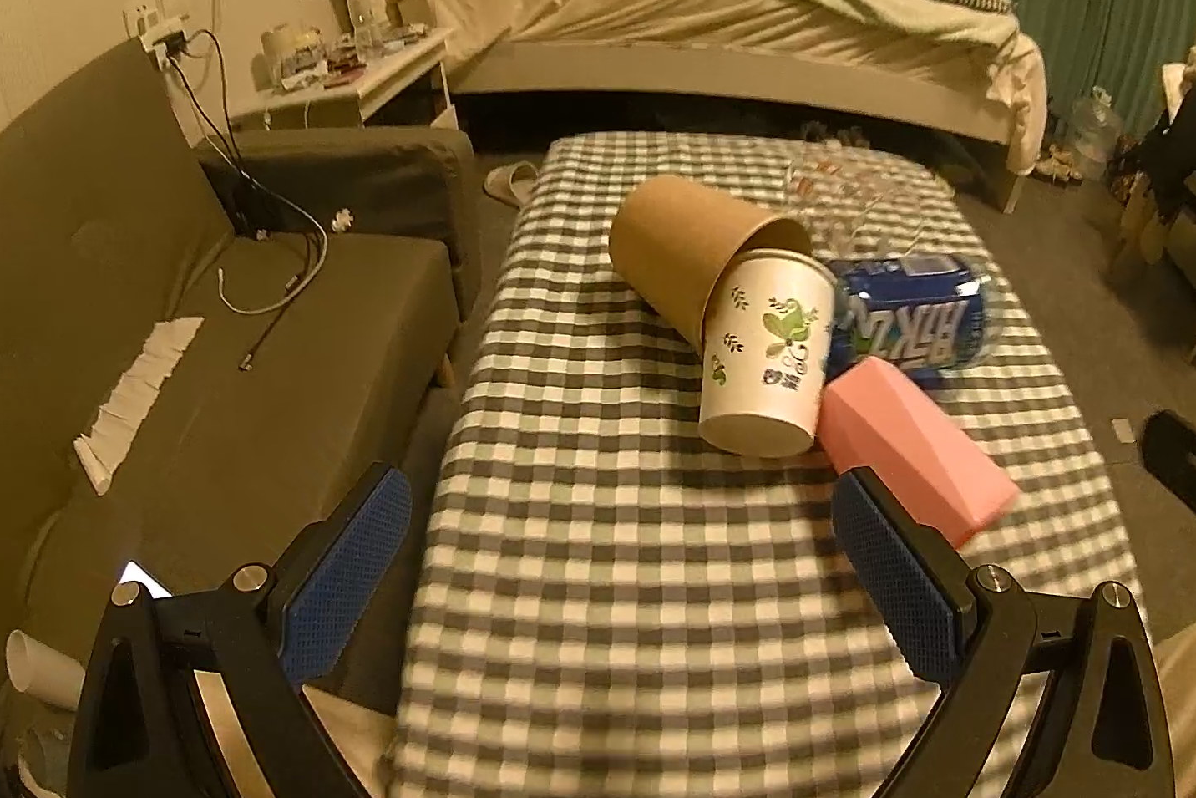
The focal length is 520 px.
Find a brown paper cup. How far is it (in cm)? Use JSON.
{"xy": [678, 231], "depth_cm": 25.0}
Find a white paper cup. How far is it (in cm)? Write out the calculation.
Position in the image: (771, 311)
Edge pixels: (751, 456), (778, 250)
Apparent span = √((778 - 751)² + (456 - 250)²) = 208 px
Actual span ≈ 9.6 cm
Depth = focal length · actual span / apparent span = 520 · 9.6 / 208 = 24.0 cm
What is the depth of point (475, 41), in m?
1.201
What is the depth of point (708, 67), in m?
1.202
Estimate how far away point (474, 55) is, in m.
1.219
